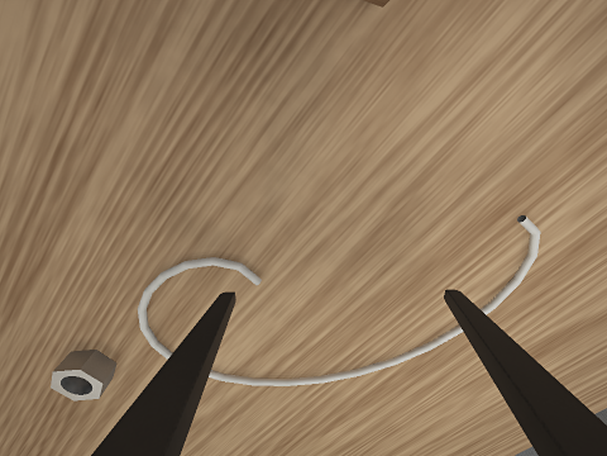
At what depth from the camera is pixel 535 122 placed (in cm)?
11.4

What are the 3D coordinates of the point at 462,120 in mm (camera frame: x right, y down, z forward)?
(67, -45, 114)

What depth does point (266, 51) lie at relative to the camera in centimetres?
10.5

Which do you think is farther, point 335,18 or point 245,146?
point 245,146

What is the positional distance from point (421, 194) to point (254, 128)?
80 mm

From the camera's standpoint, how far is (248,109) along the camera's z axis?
11.4 centimetres

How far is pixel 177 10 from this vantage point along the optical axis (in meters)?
0.100

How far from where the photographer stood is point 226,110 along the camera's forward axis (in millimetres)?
114

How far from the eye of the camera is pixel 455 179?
0.410 ft

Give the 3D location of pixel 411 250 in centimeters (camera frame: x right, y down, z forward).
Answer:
(5.6, 1.1, 14.2)

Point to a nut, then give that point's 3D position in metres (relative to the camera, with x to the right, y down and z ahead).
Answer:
(87, 369), at (-0.120, 0.079, 0.164)

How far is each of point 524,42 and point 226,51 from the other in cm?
11.2

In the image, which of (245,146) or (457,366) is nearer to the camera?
(245,146)

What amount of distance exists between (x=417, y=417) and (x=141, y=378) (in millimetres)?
196

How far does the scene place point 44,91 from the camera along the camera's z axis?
0.112 meters

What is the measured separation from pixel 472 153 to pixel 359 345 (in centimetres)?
12.4

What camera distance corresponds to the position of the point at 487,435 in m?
0.217
